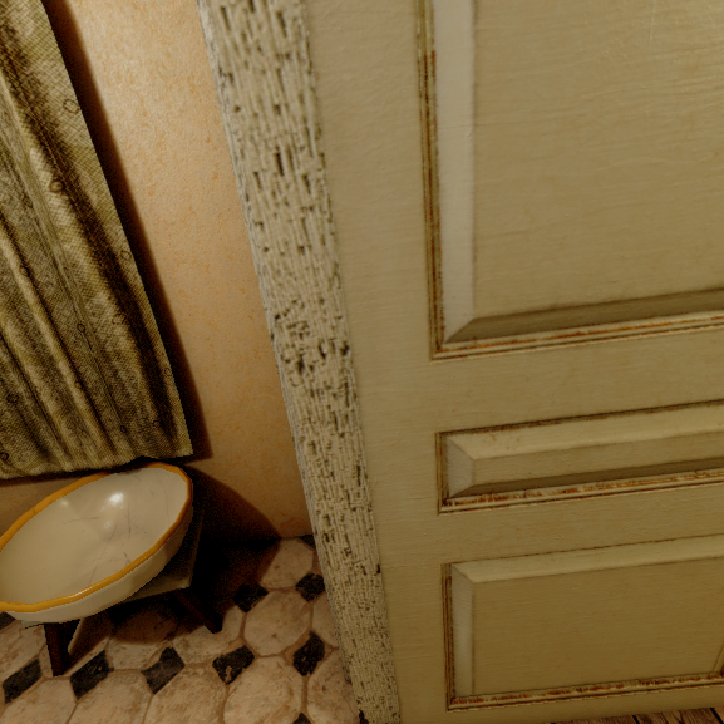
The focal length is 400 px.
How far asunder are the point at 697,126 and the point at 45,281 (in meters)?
1.77

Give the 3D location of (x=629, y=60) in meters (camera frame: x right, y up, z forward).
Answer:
(0.36, 0.41, 0.56)

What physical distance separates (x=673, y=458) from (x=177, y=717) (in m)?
1.72

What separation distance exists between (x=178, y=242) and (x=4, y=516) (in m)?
1.66

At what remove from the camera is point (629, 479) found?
2.90 feet

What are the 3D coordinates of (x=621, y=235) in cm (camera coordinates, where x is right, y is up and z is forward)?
(41, 20, 65)

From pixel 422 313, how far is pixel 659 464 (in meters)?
0.61

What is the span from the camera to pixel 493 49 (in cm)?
54

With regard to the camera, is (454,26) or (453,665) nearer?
(454,26)

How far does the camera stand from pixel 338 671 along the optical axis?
4.74 ft

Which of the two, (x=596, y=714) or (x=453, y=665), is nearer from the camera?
(x=453, y=665)

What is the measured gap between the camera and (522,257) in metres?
0.66

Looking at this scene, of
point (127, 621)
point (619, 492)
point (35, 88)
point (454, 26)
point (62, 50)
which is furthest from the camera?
point (127, 621)

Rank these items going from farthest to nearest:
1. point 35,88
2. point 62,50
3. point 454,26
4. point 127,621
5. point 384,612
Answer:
point 127,621, point 62,50, point 35,88, point 384,612, point 454,26

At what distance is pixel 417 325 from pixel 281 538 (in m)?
1.72

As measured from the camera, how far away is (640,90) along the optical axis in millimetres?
571

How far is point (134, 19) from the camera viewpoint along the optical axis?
118cm

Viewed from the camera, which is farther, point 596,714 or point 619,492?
point 596,714

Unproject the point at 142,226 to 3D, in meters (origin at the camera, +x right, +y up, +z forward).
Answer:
(-0.78, 0.48, 1.41)

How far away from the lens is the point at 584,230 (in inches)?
25.3

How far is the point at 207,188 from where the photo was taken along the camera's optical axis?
53.9 inches

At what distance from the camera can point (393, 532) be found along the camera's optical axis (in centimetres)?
89

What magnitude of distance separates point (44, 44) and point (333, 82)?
3.73ft
